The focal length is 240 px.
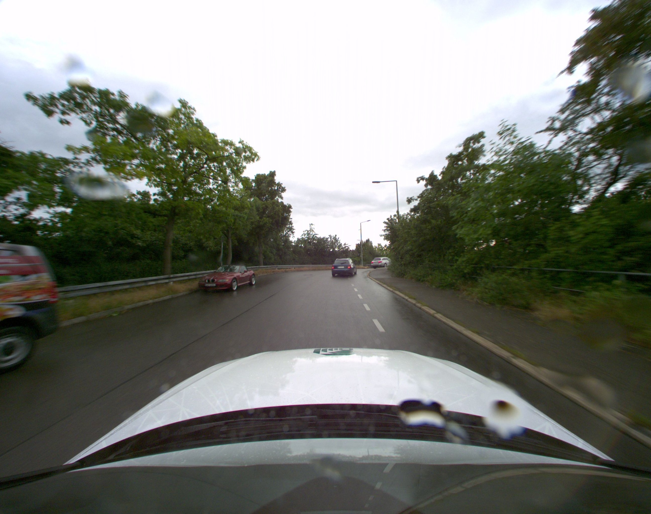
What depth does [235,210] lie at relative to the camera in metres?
17.3

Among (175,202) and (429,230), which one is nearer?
(175,202)

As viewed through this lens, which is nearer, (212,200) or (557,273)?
(557,273)

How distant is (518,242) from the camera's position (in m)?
6.81

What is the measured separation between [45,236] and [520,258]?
18488 mm

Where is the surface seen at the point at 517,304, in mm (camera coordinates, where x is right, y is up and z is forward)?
(4957, -1268, 6430)

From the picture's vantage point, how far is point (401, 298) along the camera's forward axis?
8701 millimetres

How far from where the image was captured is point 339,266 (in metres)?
18.9

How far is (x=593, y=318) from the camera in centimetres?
450

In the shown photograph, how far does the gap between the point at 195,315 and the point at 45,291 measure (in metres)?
3.11

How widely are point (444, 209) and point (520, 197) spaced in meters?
5.25

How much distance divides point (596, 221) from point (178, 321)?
379 inches

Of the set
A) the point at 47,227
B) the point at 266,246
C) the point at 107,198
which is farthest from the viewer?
the point at 266,246

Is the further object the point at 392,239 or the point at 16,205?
the point at 392,239

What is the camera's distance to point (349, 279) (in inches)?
632

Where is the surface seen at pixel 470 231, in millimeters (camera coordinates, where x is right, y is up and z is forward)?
(5225, 896, 9089)

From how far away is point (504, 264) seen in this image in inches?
323

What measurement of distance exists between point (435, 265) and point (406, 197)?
4.01 meters

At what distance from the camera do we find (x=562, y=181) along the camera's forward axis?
7.76 m

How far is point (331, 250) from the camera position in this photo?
139ft

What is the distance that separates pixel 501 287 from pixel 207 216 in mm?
14034

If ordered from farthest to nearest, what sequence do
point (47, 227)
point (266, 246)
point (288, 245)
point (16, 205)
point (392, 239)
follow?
1. point (288, 245)
2. point (266, 246)
3. point (392, 239)
4. point (47, 227)
5. point (16, 205)

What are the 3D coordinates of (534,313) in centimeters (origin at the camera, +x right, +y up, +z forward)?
(472, -133, 562)
